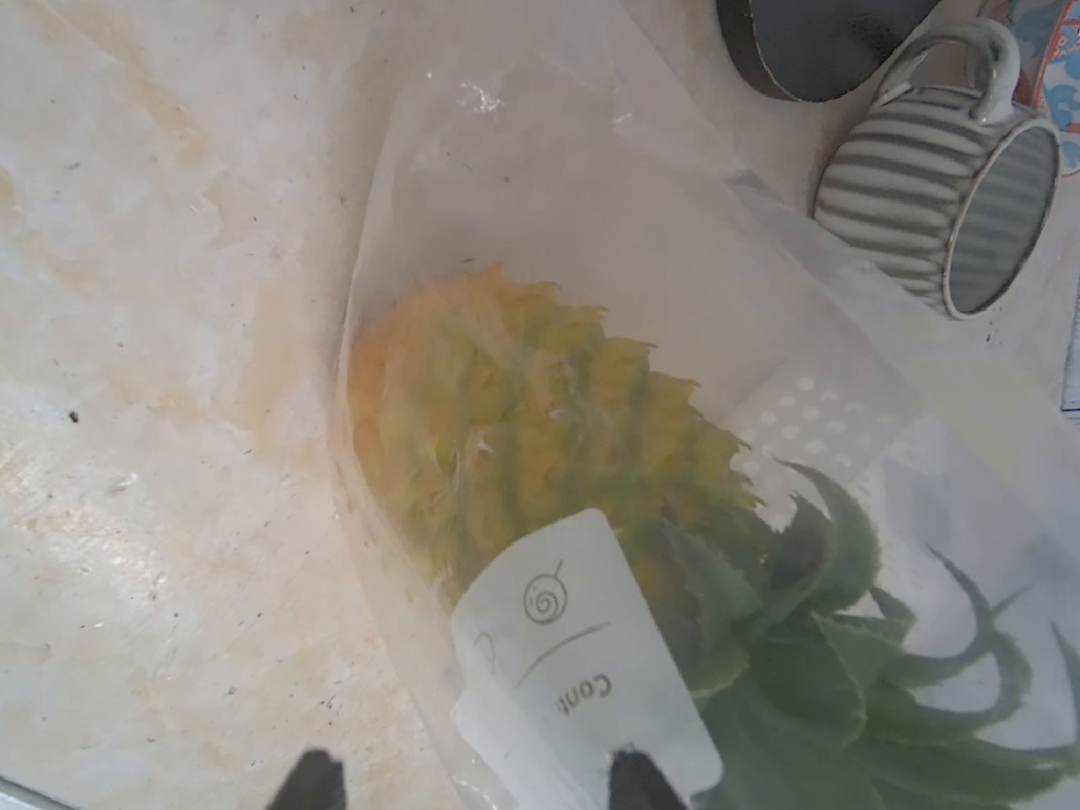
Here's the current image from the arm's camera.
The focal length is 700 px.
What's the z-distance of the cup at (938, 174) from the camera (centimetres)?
Approximately 30.9 centimetres.
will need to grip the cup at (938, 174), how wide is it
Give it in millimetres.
Approximately 100 millimetres.
